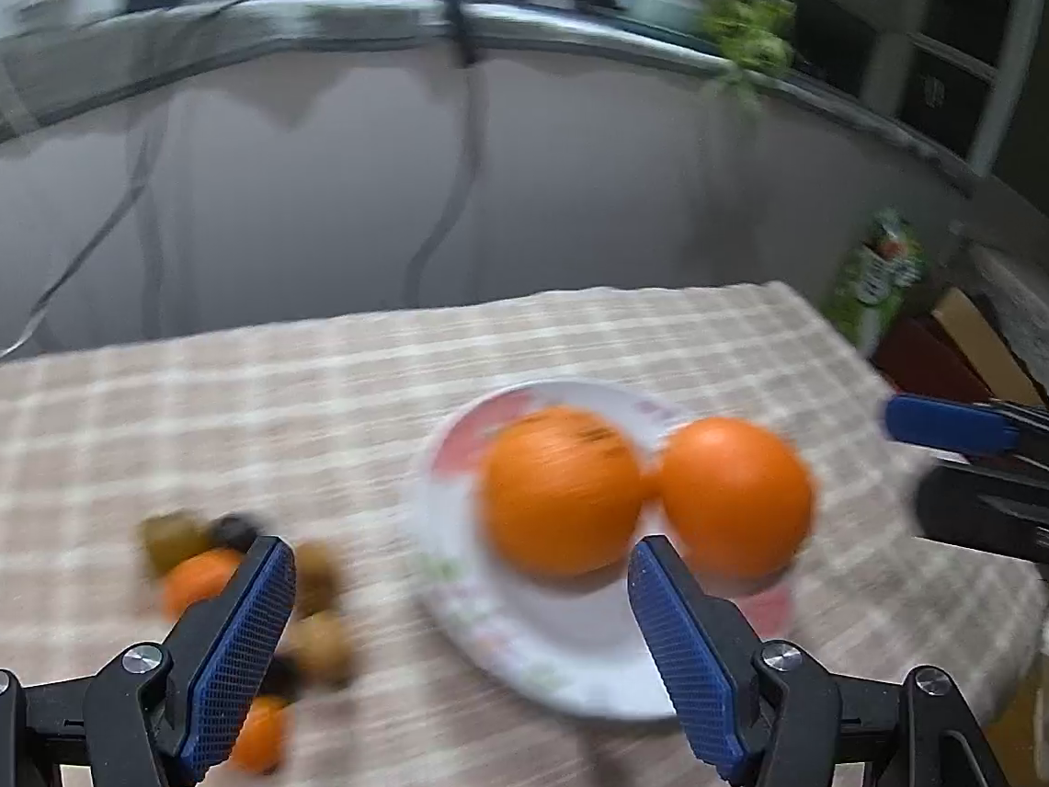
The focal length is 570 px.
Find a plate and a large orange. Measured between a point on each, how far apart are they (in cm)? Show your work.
Plate: at (567, 650), depth ≈ 20.1 cm
Large orange: at (563, 492), depth ≈ 20.7 cm
Offset across the image ≈ 6.3 cm
Depth offset = 20.7 - 20.1 = 0.6 cm
Straight-line distance = √(offset across the image² + depth offset²) = √(6.3² + 0.6²) = 6.3 cm
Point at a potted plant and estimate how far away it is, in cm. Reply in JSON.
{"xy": [736, 2], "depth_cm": 36.8}
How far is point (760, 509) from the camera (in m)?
0.193
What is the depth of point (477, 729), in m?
0.186
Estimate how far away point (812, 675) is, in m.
0.065
